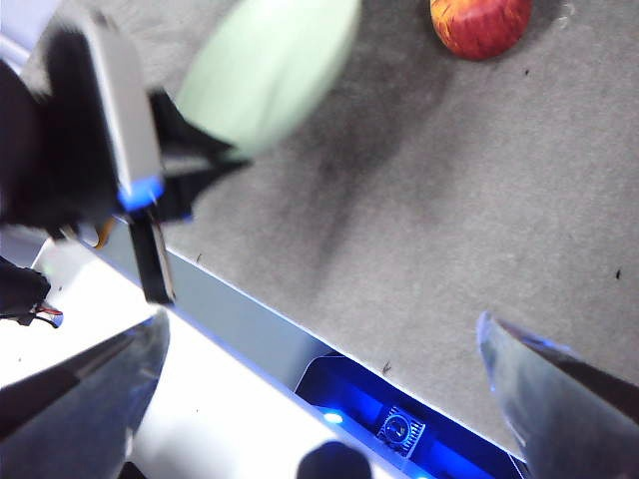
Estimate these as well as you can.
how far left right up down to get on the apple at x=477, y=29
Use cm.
right 10.7 / up 9.4
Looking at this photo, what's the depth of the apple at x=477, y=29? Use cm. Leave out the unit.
32.1
